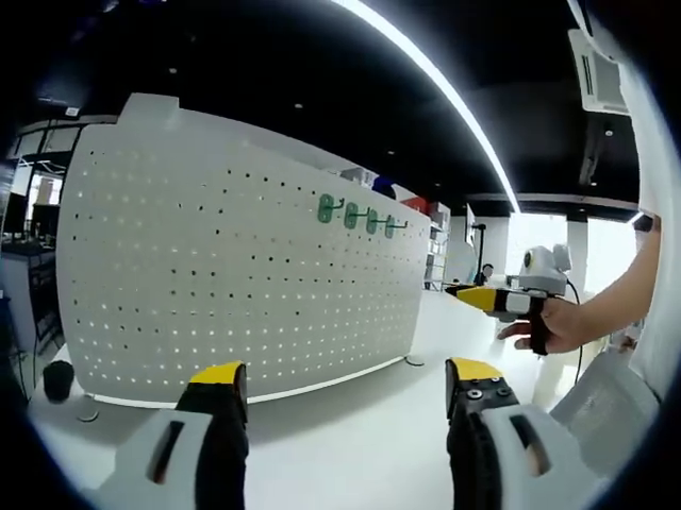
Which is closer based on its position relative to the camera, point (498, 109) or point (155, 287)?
point (155, 287)

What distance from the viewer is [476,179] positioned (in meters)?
3.642

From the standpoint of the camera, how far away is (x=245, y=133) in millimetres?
2348

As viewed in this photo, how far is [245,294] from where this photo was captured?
27.3 centimetres

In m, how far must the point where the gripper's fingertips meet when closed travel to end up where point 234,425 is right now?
0.076

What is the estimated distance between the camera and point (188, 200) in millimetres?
213

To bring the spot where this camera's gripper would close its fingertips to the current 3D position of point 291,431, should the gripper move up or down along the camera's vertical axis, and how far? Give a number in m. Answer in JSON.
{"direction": "down", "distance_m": 0.188}

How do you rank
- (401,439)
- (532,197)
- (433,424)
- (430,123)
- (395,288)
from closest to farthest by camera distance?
(401,439), (433,424), (395,288), (430,123), (532,197)

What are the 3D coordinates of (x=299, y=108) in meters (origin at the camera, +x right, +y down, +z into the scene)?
(-0.553, -1.879, 2.317)

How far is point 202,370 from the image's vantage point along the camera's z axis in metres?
0.236

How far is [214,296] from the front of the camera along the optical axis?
246mm

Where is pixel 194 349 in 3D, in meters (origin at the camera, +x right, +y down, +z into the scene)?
(-0.195, 0.117, 0.229)

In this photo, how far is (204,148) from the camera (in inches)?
8.38

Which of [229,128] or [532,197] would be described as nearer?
[229,128]

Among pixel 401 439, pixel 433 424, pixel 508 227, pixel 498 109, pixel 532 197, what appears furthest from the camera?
pixel 508 227

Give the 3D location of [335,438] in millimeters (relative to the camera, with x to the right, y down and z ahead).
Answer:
(-11, 246, 238)

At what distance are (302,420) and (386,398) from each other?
0.534ft

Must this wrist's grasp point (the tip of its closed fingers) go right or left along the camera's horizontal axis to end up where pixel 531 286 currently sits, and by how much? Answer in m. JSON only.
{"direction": "right", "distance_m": 0.257}

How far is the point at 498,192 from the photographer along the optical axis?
12.895 feet

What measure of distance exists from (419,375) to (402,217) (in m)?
0.359

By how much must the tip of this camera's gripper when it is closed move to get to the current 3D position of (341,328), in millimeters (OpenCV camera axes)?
(-3, 72, 261)

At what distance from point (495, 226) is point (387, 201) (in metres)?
5.415

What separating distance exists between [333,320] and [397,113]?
113.20 inches

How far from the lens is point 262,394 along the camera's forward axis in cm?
29.6

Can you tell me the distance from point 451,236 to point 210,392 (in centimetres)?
561.7

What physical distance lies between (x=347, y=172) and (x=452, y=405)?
339.2cm

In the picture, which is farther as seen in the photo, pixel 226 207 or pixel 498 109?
pixel 498 109
